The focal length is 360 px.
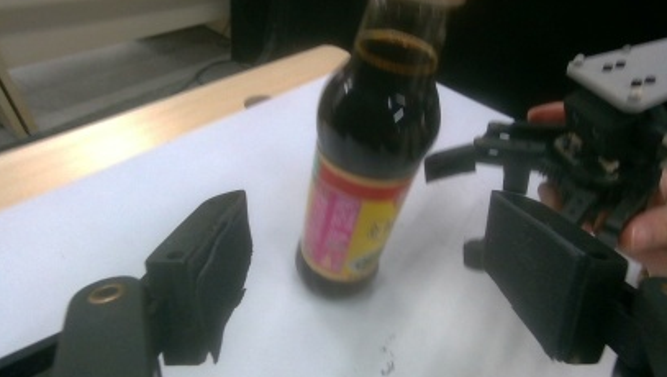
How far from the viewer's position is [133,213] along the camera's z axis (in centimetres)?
30.5

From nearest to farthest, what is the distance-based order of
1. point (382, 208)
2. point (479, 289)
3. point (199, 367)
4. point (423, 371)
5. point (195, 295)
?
point (195, 295)
point (382, 208)
point (199, 367)
point (423, 371)
point (479, 289)

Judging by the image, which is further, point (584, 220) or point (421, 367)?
point (421, 367)

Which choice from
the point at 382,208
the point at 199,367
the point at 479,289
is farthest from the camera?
the point at 479,289

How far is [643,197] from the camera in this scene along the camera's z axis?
19.9 cm

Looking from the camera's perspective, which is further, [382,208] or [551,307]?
[382,208]

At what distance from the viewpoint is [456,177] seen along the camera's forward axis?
41.4 centimetres

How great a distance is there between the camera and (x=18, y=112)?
1.238 m

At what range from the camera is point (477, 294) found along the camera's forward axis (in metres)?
0.303

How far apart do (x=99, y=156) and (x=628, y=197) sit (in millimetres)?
454

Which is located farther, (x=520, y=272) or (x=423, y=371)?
(x=423, y=371)

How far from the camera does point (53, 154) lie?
0.366m

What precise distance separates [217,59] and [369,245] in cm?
193.0

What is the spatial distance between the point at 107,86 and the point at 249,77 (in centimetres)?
138.1

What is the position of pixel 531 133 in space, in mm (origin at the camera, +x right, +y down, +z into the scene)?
(139, -38, 248)

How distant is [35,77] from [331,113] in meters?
1.903

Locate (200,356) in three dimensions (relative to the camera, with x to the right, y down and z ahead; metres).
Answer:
(-0.026, 0.033, 0.070)

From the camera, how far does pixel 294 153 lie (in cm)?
39.9

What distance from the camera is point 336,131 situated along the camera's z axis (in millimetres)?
178

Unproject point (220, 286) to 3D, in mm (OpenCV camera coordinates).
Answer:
(-25, 21, 77)

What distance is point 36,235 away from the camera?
0.907 ft

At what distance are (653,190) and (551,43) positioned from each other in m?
0.679

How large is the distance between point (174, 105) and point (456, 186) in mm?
365
